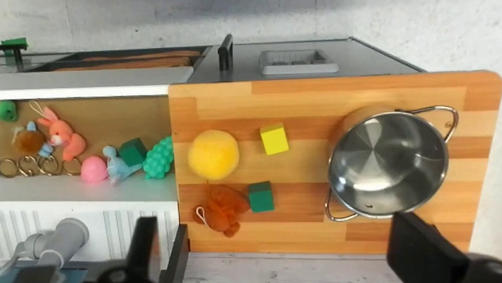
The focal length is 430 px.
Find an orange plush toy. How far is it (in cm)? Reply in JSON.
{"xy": [215, 213], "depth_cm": 57.1}
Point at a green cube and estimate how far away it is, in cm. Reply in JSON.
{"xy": [259, 189], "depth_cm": 56.6}
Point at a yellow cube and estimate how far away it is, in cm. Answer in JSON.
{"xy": [272, 131], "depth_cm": 52.0}
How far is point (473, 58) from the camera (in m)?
1.027
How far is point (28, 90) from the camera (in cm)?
58.2
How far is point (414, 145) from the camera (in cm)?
52.4
